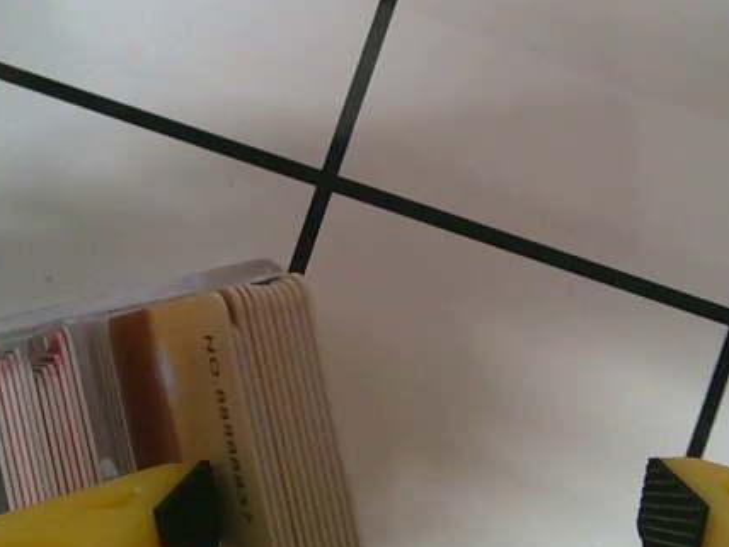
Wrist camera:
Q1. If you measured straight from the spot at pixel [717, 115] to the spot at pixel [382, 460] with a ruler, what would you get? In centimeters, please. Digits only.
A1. 11.0

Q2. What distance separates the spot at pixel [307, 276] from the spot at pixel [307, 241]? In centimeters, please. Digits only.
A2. 0.8

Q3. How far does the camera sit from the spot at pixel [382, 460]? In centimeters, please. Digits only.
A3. 15.6

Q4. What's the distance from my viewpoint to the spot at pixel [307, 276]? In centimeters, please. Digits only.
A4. 15.6

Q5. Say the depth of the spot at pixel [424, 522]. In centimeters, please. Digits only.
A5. 15.6

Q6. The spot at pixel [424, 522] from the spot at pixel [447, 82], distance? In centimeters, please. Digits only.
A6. 10.1

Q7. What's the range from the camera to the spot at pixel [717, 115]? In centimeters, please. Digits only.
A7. 14.7

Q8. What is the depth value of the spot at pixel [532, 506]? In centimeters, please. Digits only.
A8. 15.3

